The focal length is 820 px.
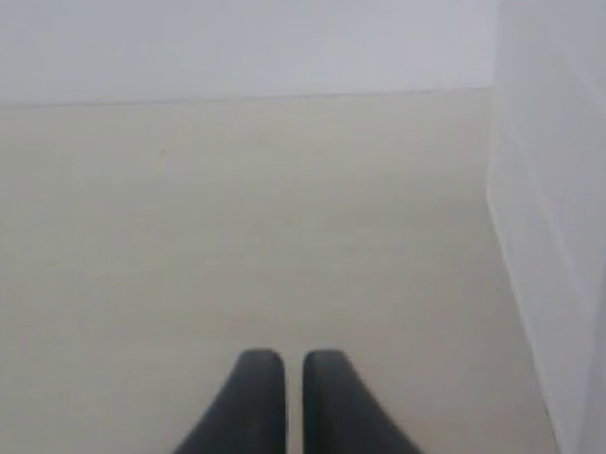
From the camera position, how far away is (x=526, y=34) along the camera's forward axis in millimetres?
402

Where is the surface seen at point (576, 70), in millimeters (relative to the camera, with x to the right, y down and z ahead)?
(104, -59, 314)

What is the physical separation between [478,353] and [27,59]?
18.72 inches

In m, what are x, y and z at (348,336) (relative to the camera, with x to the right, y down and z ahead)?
(0.023, 0.057, 0.427)

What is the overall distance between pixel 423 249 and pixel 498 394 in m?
0.127

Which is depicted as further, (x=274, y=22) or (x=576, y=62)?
(x=274, y=22)

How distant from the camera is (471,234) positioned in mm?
506

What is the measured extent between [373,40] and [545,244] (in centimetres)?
35.8

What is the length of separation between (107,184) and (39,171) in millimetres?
60

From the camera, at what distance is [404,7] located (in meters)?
0.675

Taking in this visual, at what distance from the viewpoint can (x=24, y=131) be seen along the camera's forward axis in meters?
0.662

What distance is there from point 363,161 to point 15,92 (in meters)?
0.323

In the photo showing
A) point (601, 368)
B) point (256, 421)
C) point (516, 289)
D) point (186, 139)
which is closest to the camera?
point (256, 421)

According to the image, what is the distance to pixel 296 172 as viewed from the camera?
1.916ft

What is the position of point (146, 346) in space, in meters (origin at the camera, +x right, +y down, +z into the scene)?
(-0.081, 0.062, 0.426)

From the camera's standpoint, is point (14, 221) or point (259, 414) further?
point (14, 221)

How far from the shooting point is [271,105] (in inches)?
27.18

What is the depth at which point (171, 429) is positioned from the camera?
37.5 centimetres

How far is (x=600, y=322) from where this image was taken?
0.982 ft

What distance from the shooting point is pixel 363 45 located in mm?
693

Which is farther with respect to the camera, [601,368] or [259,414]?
[601,368]

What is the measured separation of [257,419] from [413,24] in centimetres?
62.7

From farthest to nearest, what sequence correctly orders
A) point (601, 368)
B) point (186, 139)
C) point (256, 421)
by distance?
point (186, 139)
point (601, 368)
point (256, 421)
